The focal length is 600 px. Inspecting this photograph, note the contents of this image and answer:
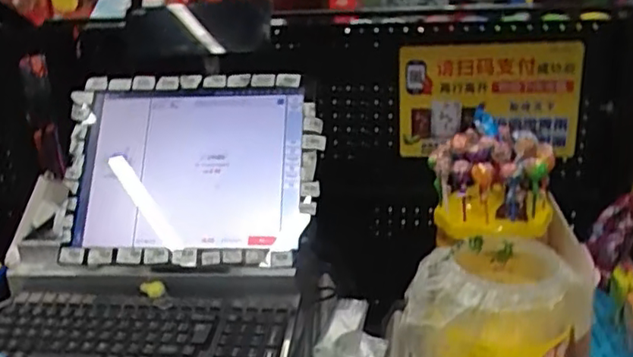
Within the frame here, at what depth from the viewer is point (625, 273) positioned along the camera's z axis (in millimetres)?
783

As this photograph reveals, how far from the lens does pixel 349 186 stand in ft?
3.661

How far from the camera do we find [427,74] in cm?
106.7

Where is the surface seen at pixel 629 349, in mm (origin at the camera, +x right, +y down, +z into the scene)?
(391, 214, 751)

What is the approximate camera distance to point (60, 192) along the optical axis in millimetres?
1109

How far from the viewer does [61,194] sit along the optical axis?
3.641 feet

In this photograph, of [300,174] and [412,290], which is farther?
[300,174]

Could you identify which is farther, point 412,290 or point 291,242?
point 291,242

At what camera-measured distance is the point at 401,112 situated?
110.4cm

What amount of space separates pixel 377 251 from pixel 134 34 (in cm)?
62.3

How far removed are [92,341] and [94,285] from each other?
4.34 inches

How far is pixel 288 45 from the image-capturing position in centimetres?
130.5

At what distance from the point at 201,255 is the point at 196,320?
0.282 ft

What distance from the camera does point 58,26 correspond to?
3.939ft

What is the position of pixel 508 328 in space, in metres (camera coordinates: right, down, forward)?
(0.200, 0.156, 0.626)

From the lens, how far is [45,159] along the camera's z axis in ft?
3.961

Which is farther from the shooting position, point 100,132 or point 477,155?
point 100,132

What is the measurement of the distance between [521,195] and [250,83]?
41.6 centimetres

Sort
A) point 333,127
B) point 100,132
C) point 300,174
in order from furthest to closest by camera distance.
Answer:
point 333,127 > point 100,132 > point 300,174

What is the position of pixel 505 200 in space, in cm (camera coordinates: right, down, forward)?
(22.7, 2.6, 72.1)

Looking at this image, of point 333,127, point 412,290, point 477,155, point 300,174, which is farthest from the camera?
point 333,127

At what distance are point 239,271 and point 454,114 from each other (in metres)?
0.479

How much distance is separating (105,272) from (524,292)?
539 mm
